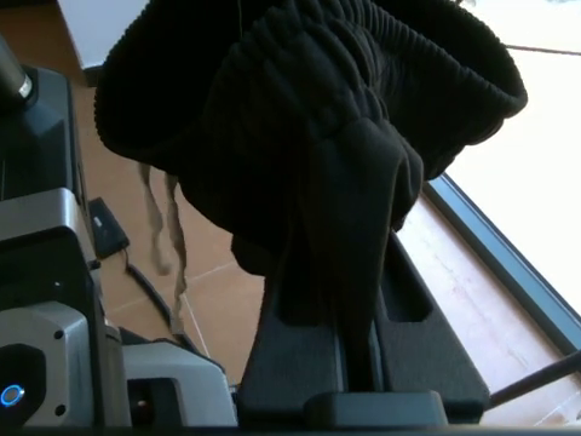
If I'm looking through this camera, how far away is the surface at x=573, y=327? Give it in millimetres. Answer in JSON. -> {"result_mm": 1127}
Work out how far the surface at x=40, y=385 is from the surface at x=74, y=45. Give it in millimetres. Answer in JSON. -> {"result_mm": 1708}
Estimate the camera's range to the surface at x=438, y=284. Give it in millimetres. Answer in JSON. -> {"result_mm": 1243}
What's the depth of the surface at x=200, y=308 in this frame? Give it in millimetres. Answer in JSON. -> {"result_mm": 1159}
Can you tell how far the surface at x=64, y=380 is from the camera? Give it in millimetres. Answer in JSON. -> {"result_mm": 306}
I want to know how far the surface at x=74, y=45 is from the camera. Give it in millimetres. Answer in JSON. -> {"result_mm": 1632}
